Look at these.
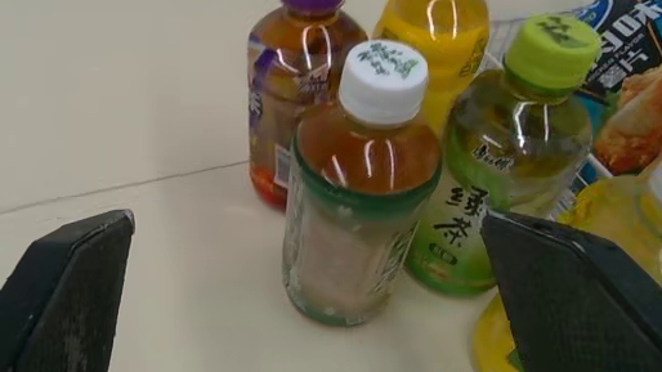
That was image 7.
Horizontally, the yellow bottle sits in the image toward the right.
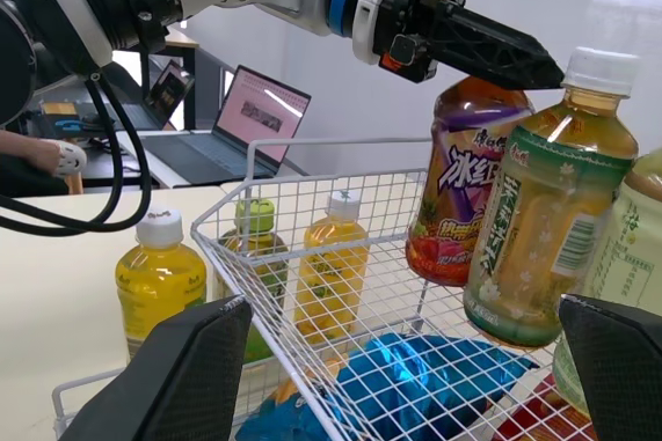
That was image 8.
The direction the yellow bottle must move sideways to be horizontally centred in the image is right.
